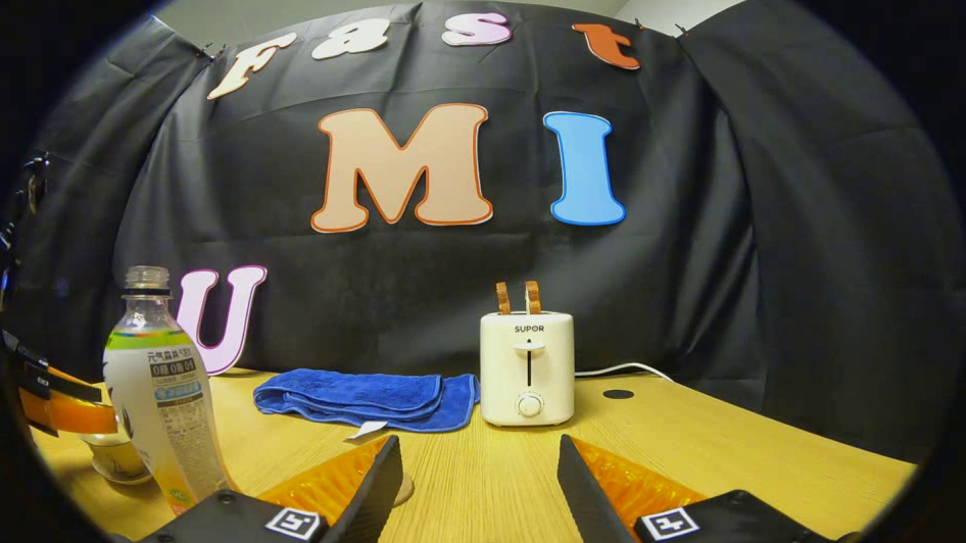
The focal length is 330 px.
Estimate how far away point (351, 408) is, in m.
0.43
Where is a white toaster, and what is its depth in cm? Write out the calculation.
Position in the image: (527, 340)
Edges: (480, 368), (573, 368)
Apparent size = 573 − 480 = 93 px
Real size ≈ 12.5 cm
Distance from the camera = focal length × real size / apparent size = 330 × 12.5 / 93 = 44.4 cm
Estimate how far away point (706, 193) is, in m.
0.65
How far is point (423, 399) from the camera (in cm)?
48.6
